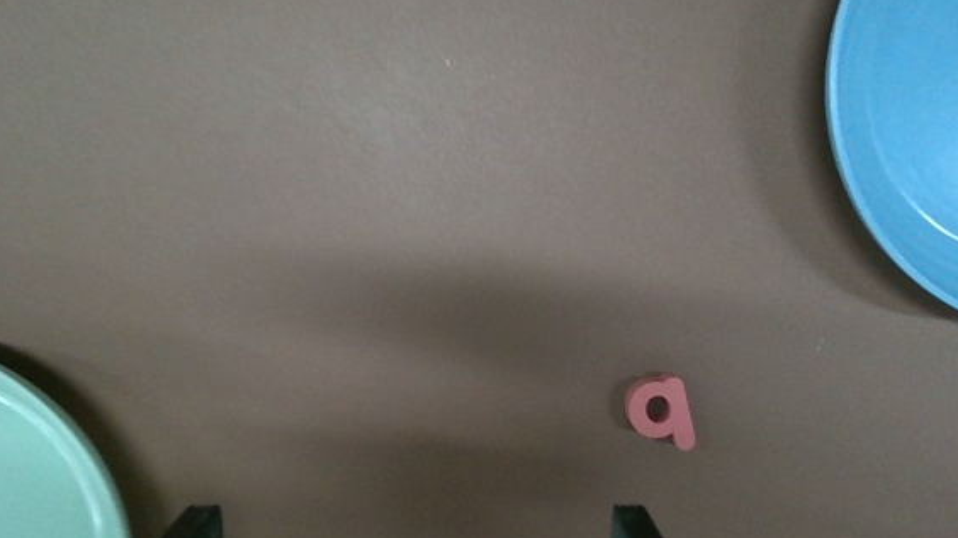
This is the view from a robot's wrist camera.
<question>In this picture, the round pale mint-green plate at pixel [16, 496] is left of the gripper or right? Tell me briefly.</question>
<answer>Left for the round pale mint-green plate at pixel [16, 496].</answer>
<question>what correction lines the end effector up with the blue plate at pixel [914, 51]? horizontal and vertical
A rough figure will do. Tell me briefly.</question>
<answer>Adjust 8 in right and 6 in up.</answer>
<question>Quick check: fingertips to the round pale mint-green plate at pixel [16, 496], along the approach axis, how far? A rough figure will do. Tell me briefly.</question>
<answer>About 4 in along the axis.</answer>
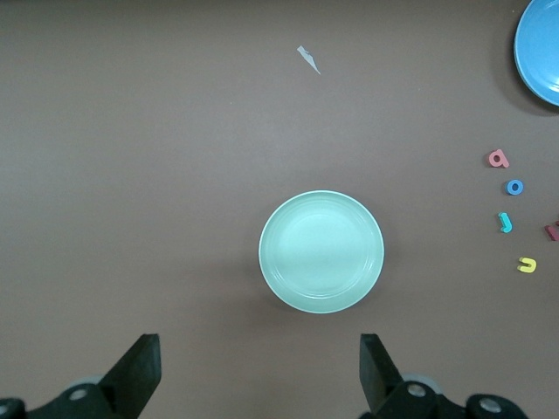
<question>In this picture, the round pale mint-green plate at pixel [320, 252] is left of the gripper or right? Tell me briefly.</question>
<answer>Right for the round pale mint-green plate.</answer>
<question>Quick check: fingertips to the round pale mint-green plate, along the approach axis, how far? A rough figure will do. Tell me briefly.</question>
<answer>About 15 in along the axis.</answer>
